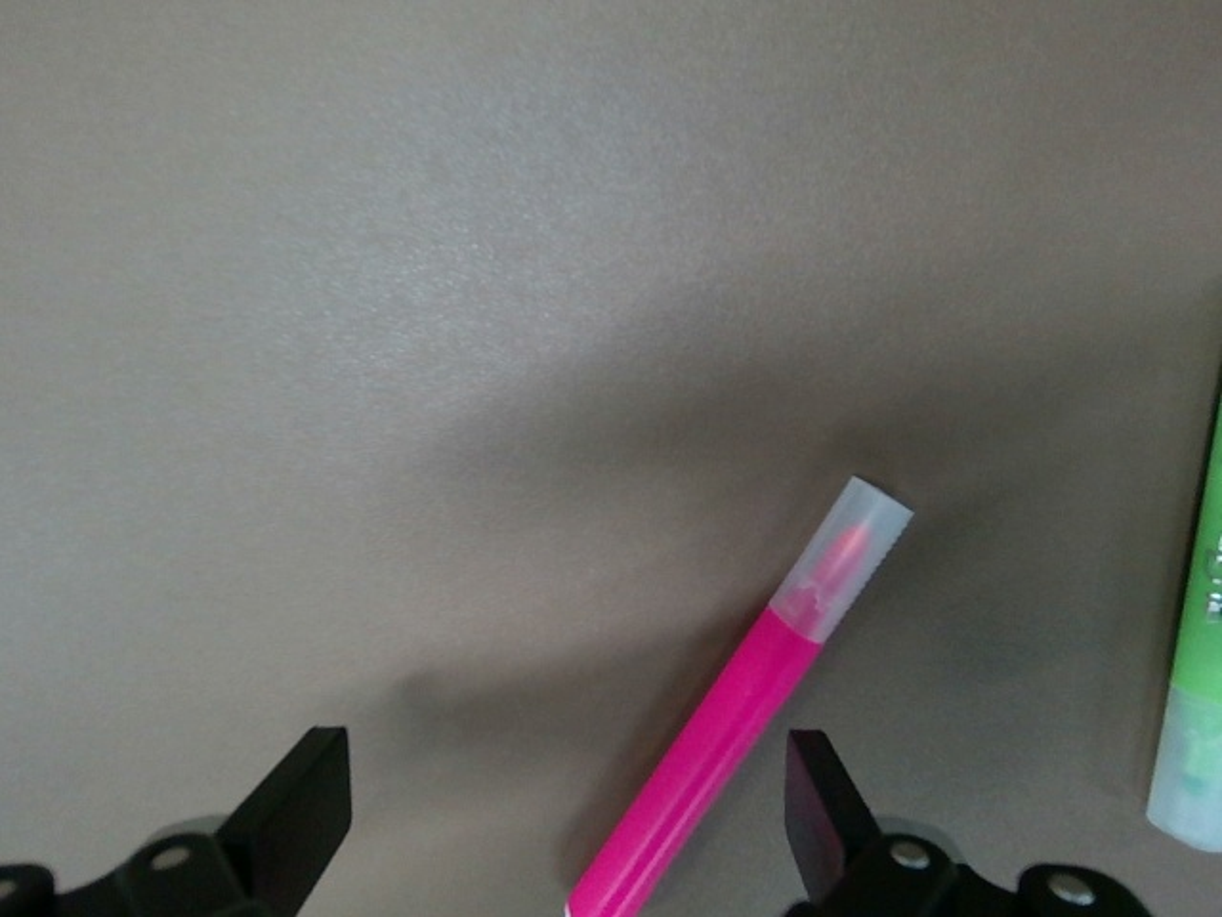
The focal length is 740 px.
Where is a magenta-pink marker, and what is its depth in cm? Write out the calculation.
Pixel: (867, 520)
Opposite edges: (708, 692), (762, 729)
Size in pixels = √((762 - 708)² + (729 - 692)²) = 65 px
Physical size ≈ 1.4 cm
Depth = focal length · physical size / size in pixels = 740 · 1.4 / 65 = 15.9 cm
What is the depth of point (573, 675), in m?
0.174
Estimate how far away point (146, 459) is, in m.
0.168
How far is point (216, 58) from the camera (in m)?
0.151
